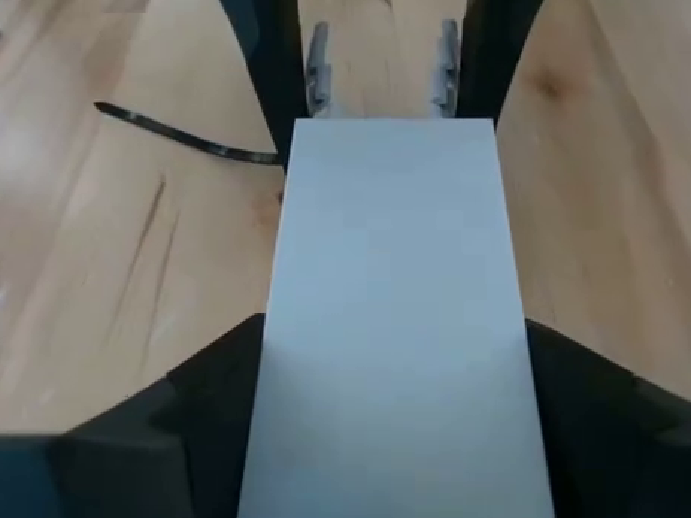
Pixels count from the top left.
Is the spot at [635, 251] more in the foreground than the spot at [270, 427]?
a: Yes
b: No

b

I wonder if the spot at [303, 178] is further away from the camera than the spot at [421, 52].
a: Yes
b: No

b

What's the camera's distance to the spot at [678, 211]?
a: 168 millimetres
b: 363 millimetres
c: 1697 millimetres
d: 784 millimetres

a

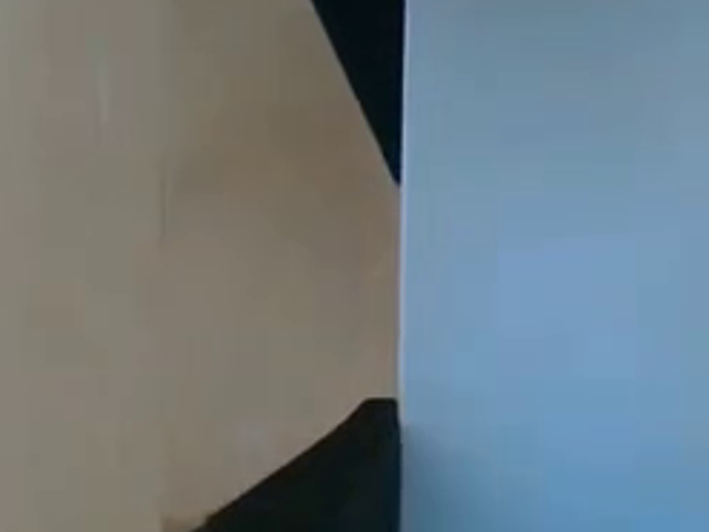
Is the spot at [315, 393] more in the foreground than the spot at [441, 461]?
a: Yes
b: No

b

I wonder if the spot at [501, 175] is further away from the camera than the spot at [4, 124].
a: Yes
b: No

b

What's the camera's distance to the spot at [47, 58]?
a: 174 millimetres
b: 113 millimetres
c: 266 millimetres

a

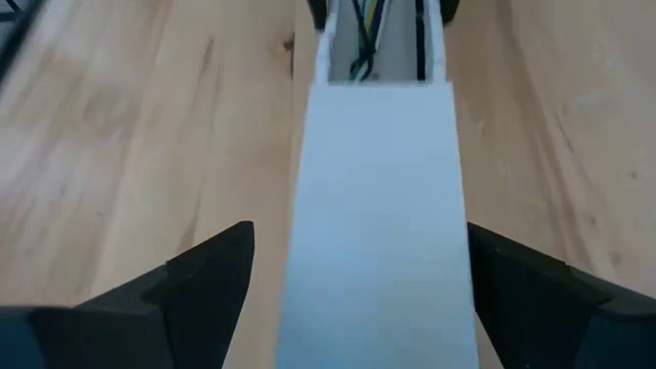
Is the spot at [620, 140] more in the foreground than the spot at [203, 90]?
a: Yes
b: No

a

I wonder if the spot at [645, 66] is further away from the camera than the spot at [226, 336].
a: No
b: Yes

b

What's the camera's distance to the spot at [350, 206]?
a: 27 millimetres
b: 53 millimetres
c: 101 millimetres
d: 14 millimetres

c

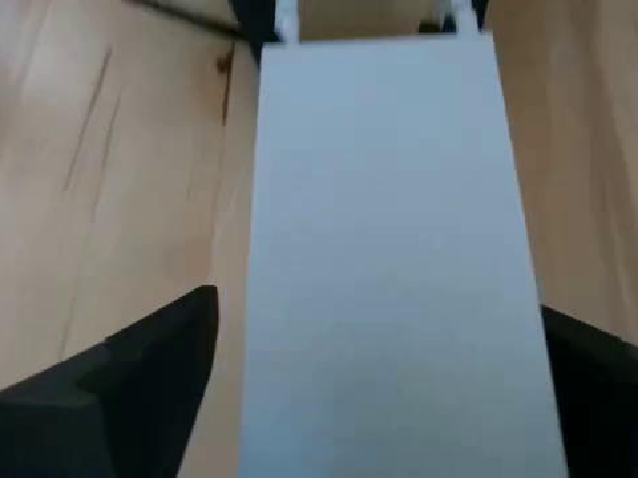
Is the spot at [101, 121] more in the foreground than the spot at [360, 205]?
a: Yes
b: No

b

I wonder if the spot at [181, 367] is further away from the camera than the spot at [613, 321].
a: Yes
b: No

b

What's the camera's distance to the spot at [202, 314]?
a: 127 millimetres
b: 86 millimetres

b

